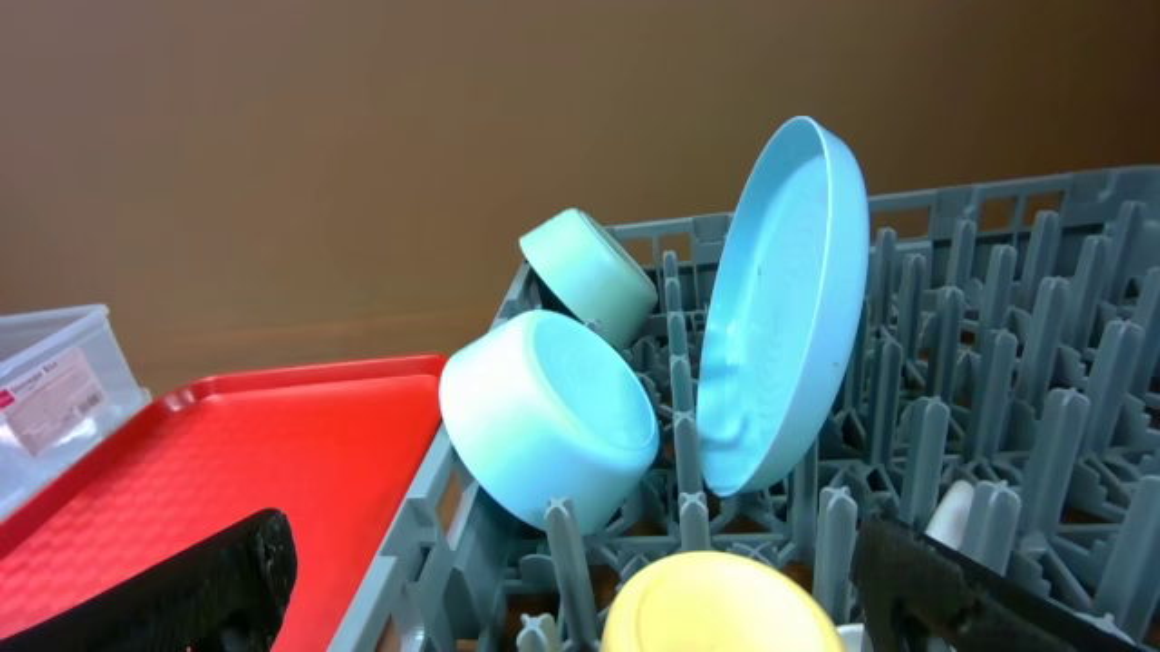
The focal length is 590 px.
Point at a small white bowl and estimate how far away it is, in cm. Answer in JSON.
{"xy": [550, 417], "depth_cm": 25.0}
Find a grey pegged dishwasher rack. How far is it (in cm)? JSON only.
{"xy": [1001, 395], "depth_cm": 29.9}
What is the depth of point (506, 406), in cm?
25.4
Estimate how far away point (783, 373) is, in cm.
30.1
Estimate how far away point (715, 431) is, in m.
0.350
